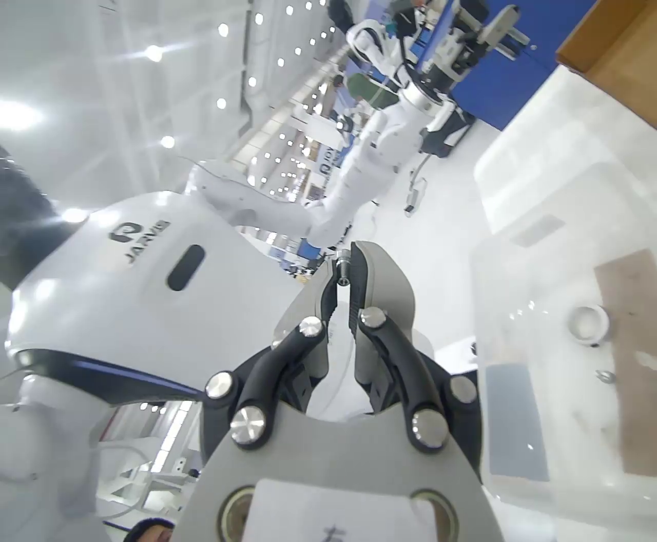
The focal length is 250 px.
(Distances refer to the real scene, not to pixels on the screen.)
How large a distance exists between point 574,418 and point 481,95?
129.6 cm

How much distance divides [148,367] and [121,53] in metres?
4.268

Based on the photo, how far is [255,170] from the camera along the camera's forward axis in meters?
5.564

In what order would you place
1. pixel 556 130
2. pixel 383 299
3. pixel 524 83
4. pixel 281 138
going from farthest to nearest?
pixel 281 138 > pixel 524 83 > pixel 556 130 > pixel 383 299

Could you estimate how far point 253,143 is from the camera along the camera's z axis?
5.441 m

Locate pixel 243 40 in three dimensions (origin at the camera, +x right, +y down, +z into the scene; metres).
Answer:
(-1.677, -3.889, 4.178)

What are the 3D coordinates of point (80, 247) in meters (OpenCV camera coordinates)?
(-0.305, -0.011, 0.268)

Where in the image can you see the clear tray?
[507, 400]

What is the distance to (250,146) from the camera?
5423 millimetres

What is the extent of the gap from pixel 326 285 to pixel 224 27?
553.3 cm

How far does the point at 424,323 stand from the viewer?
166.7 centimetres

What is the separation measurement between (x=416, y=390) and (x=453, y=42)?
1.532ft

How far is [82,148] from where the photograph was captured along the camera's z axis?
2758 mm

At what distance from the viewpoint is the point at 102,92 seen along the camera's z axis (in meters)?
2.675

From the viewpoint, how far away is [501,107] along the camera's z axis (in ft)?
3.638

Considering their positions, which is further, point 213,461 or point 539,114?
point 539,114

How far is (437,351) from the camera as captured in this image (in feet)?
3.368

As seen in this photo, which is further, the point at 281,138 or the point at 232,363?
the point at 281,138
